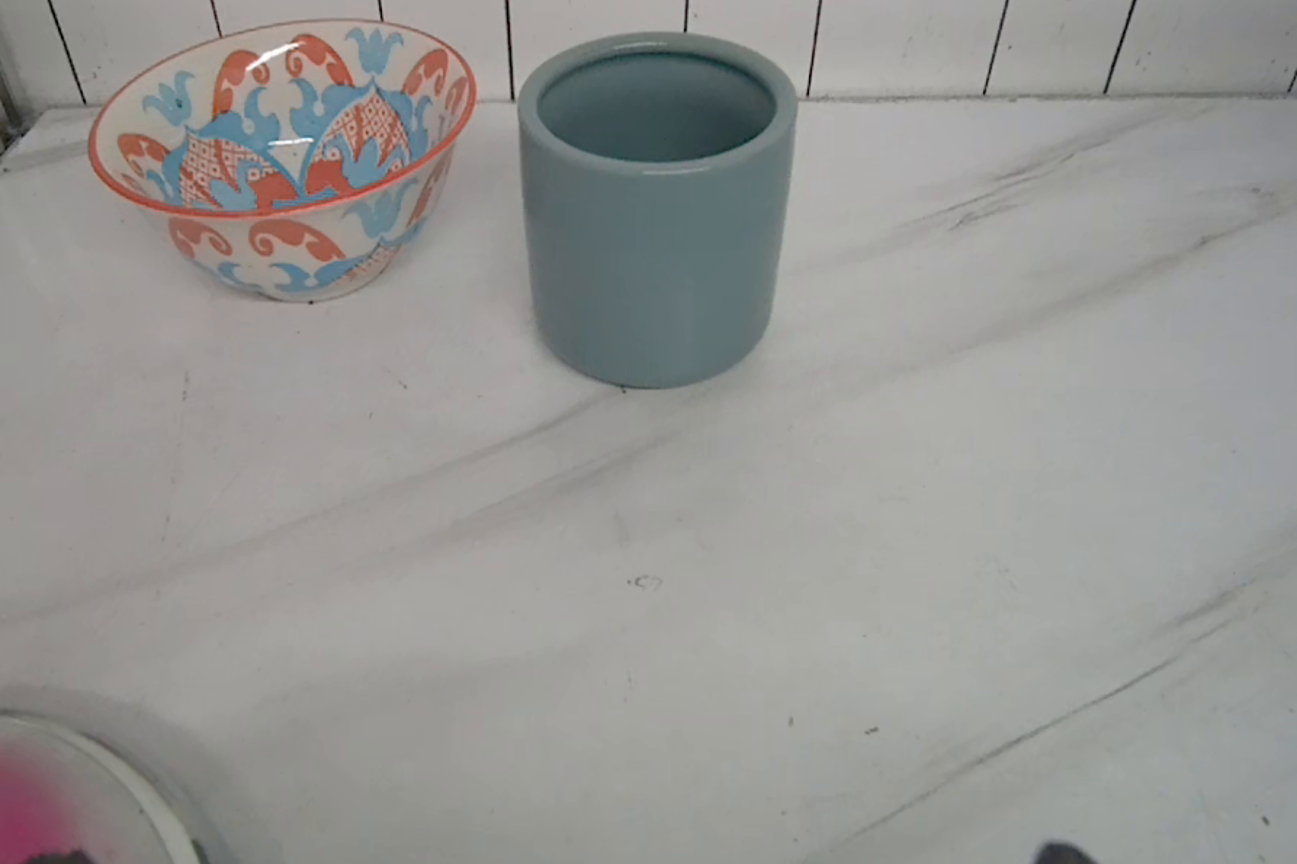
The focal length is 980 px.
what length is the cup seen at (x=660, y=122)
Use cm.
Approx. 9.5 centimetres
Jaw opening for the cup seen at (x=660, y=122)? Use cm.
Approx. 6.7 centimetres
